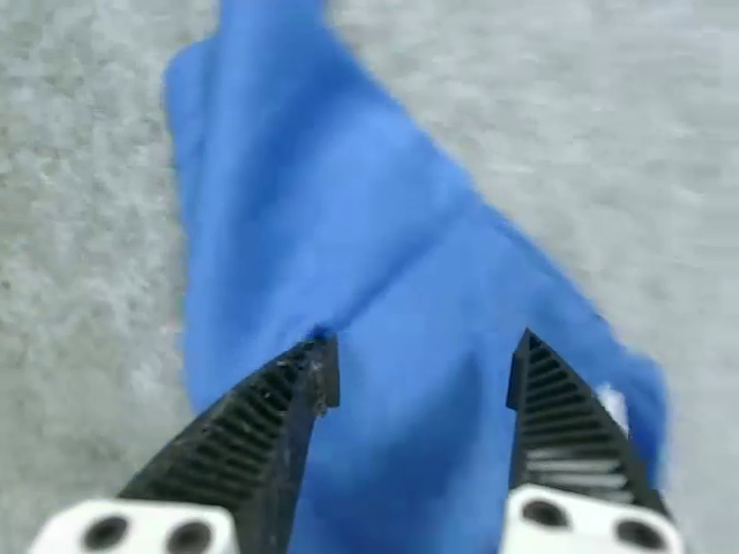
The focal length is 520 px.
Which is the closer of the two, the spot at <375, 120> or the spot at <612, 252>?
The spot at <375, 120> is the nearer one.
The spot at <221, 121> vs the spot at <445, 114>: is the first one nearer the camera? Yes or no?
Yes.
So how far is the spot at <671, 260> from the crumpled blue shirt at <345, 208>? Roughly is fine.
~12cm
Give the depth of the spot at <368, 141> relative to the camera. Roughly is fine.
I'd say 13cm.
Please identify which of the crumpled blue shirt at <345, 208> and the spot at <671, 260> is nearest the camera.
The crumpled blue shirt at <345, 208>, I think.
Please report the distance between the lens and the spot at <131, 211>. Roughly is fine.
Roughly 14cm.
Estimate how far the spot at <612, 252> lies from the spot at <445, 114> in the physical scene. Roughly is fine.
Roughly 7cm in a straight line.
